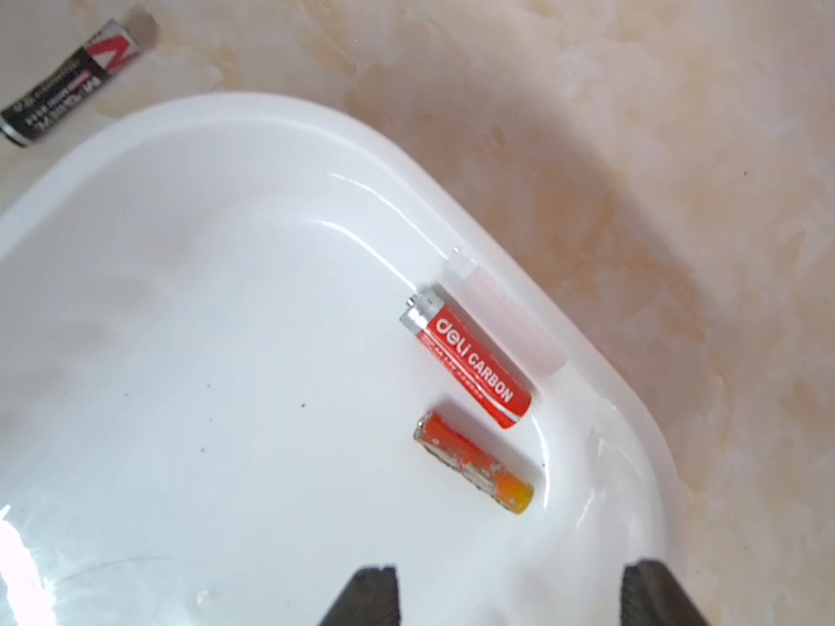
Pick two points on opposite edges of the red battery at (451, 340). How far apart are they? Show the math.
Real size: about 5.0 cm
Endpoints: (412, 298), (521, 417)
Size in pixels = sqrt((521 - 412)^2 + (417 - 298)^2) = 161 px
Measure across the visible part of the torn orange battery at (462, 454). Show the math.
Real size: about 4.4 cm
Endpoints: (419, 421), (527, 505)
Size in pixels = sqrt((527 - 419)^2 + (505 - 421)^2) = 137 px
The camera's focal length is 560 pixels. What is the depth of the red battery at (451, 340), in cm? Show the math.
Distance from the camera = focal length * real size / size in pixels = 560 * 5.0 / 161 = 17.4 cm
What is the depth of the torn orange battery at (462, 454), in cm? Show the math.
Distance from the camera = focal length * real size / size in pixels = 560 * 4.4 / 137 = 18.0 cm
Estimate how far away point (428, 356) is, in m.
0.186
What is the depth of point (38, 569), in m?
0.162
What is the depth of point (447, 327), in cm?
17.9
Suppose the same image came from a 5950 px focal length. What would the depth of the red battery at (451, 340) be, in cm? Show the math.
Distance from the camera = focal length * real size / size in pixels = 5950 * 5.0 / 161 = 184.8 cm
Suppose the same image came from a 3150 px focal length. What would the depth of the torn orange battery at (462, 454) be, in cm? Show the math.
Distance from the camera = focal length * real size / size in pixels = 3150 * 4.4 / 137 = 101.2 cm
